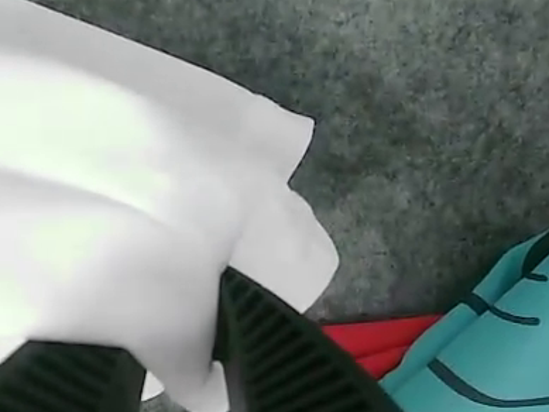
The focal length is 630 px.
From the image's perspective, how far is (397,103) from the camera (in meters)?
0.198

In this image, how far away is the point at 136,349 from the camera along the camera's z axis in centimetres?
11.2

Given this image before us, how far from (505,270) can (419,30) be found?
0.252 ft

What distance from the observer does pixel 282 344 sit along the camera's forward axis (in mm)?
105

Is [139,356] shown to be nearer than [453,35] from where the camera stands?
Yes

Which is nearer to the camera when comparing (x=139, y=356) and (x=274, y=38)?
(x=139, y=356)

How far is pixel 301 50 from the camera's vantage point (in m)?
0.188

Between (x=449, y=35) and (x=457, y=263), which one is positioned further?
(x=457, y=263)

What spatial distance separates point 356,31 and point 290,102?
0.029 m

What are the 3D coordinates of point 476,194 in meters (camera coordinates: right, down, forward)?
(0.065, -0.004, 0.212)

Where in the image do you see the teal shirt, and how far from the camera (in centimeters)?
(531,354), 18.4 centimeters

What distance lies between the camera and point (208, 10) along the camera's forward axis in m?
0.180

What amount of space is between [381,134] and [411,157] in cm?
1.3

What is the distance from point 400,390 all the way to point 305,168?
71 mm

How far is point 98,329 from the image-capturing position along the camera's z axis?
0.109 metres

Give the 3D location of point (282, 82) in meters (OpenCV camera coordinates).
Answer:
(0.003, -0.037, 0.190)

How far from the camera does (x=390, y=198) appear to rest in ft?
0.679

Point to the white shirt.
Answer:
[23,185]

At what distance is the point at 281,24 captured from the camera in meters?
0.185
